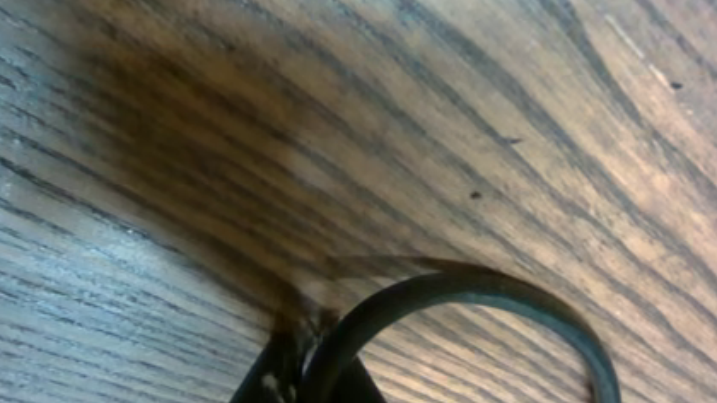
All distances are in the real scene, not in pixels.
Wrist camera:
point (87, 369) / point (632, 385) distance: 11.5 centimeters
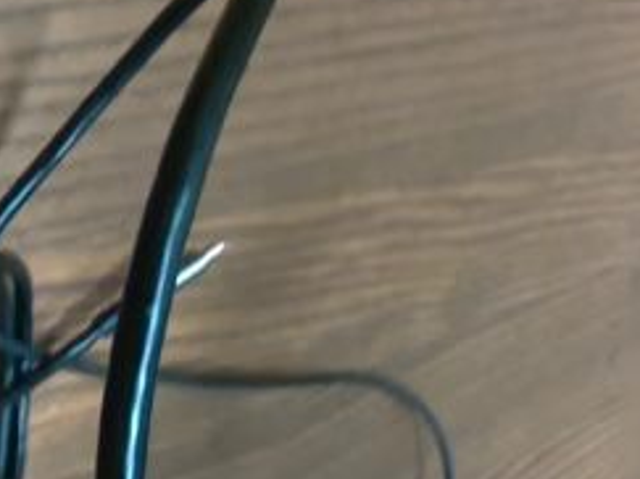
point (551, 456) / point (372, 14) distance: 31.5 centimeters
